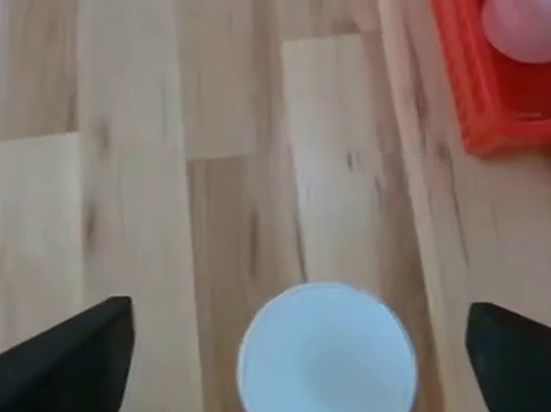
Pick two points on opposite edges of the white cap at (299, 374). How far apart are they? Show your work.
Real size ≈ 4.4 cm
Edge pixels: (237, 374), (416, 374)
Apparent size = 416 − 237 = 179 px
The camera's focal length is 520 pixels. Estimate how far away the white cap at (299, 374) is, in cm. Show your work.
Depth = focal length × real size / apparent size = 520 × 4.4 / 179 = 12.8 cm
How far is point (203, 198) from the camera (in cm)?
21.0
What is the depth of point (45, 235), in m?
0.21
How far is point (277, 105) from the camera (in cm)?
21.7
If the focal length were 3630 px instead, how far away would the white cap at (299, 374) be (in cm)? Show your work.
Depth = focal length × real size / apparent size = 3630 × 4.4 / 179 = 89.2 cm
